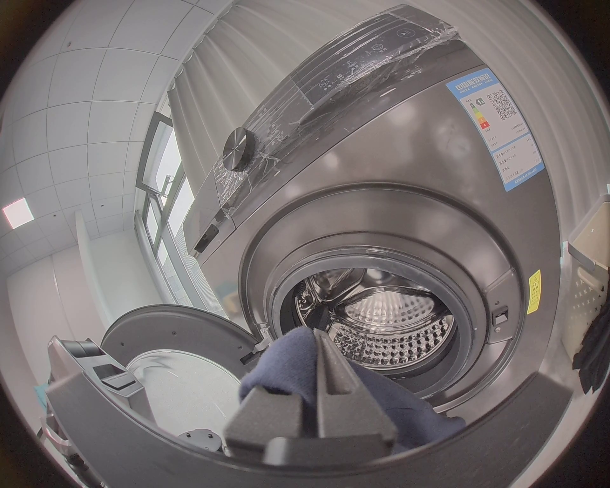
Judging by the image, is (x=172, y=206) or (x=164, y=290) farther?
(x=164, y=290)

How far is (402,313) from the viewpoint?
0.468 metres

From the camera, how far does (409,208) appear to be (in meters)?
0.142

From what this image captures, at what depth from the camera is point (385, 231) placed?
16.2cm

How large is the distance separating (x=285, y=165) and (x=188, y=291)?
296.8cm

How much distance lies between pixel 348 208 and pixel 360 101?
11.0 centimetres

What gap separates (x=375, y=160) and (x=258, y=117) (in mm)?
162

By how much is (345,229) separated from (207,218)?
0.242 metres

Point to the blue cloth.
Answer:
(285, 363)

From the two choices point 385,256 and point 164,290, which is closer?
point 385,256

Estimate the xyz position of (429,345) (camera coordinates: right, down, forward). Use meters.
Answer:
(0.342, 0.280, 0.343)

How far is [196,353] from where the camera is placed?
243mm

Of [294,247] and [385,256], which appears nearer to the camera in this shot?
[385,256]

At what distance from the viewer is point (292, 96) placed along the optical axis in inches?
5.90

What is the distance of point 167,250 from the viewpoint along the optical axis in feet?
7.317

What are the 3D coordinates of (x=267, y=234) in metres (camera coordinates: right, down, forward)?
(-0.055, -0.013, 0.234)

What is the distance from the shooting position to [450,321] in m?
0.338

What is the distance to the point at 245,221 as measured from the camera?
238mm
